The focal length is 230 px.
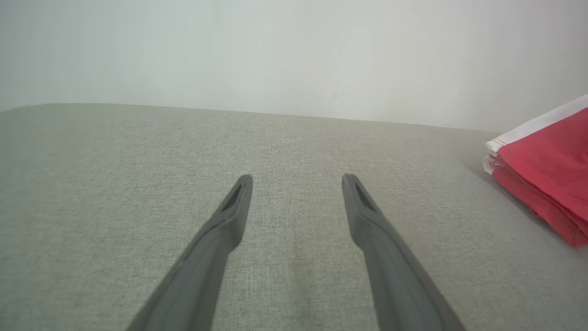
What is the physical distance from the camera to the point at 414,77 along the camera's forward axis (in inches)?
22.03

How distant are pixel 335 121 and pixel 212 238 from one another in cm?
35.2

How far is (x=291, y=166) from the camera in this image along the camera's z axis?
0.244 meters

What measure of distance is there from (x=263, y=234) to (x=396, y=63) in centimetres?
55.0

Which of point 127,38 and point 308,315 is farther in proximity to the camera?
point 127,38

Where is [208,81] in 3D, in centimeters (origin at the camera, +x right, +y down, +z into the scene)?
(-19.0, -20.8, 49.2)

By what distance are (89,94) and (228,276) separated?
56.7 centimetres

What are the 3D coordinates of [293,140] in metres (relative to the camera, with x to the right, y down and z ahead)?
(0.000, -0.045, 0.294)

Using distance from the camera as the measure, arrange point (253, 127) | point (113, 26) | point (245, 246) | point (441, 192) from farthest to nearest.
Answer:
point (113, 26), point (253, 127), point (441, 192), point (245, 246)

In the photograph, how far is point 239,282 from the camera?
0.144 meters

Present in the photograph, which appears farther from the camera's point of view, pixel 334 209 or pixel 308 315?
pixel 334 209

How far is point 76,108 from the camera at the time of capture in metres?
0.302

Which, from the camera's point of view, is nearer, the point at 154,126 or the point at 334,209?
the point at 334,209

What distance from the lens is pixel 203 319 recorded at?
6.3cm

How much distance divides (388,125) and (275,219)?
0.322m

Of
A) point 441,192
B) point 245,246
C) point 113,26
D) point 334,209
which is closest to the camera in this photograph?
point 245,246

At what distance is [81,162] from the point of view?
20.9 centimetres

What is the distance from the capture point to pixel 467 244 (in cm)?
19.4

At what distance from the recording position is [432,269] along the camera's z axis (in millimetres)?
171

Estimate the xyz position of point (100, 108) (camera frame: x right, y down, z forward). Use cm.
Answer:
(-27.9, -9.5, 31.0)

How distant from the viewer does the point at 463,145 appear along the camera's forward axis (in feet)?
1.195

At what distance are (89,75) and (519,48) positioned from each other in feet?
3.412

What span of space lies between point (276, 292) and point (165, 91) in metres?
0.514
